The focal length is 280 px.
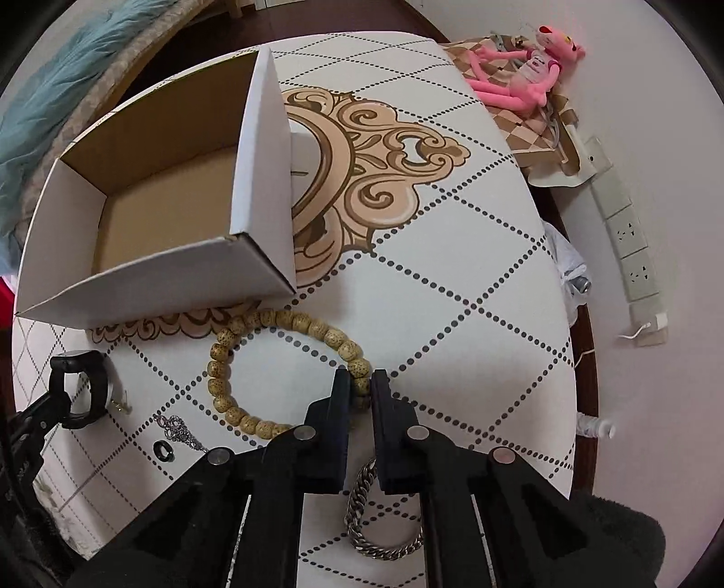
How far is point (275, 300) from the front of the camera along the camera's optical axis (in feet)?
0.451

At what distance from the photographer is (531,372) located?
0.130 metres

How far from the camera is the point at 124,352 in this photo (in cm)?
13.1

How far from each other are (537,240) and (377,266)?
0.104m

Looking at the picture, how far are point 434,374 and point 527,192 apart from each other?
13.7cm

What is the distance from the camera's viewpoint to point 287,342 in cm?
13.4

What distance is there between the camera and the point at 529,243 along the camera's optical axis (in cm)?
14.4

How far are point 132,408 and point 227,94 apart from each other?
0.656ft

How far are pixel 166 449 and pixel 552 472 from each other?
0.761 feet

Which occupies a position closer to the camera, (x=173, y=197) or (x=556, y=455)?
(x=556, y=455)

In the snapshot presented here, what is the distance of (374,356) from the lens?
0.132 meters

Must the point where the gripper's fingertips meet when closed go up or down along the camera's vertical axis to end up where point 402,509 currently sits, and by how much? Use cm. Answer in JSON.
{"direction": "down", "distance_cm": 6.8}

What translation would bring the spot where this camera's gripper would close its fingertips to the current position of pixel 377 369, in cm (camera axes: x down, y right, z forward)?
(-0.7, 0.7, 0.2)

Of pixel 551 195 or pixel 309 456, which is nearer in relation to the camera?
pixel 309 456

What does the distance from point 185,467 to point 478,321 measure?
0.184m

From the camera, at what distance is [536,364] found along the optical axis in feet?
0.429

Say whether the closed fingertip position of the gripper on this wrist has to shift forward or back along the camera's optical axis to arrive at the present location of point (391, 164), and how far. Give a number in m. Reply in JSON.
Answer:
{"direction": "forward", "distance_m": 0.025}

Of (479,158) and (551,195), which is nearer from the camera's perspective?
(479,158)

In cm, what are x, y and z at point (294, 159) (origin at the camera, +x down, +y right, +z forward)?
(-9.3, -4.1, 15.5)

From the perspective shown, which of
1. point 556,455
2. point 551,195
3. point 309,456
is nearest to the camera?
point 309,456

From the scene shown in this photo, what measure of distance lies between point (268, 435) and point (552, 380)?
15.8 centimetres

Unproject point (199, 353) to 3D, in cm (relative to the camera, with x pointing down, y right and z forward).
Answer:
(2.5, -8.7, 13.2)

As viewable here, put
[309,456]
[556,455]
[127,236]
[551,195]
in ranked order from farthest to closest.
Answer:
1. [551,195]
2. [127,236]
3. [556,455]
4. [309,456]

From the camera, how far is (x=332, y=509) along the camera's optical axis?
0.116 meters

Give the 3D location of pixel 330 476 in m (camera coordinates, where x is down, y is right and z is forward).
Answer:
(0.048, -0.008, 0.069)

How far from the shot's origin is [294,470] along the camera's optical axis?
66mm

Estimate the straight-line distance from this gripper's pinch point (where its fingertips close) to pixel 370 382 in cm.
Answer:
0.7
